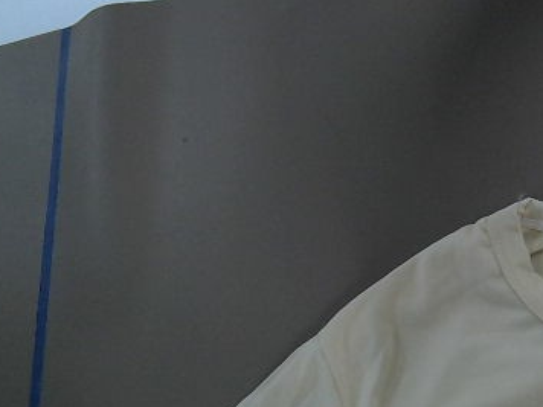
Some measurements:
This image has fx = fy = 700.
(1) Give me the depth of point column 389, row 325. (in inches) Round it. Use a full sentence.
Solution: Point column 389, row 325 is at a depth of 16 inches.
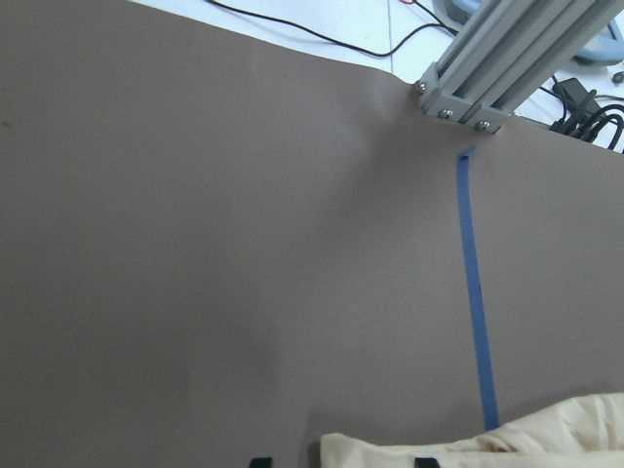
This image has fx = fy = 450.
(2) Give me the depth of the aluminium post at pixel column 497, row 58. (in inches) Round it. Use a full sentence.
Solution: The aluminium post at pixel column 497, row 58 is at a depth of 11 inches.
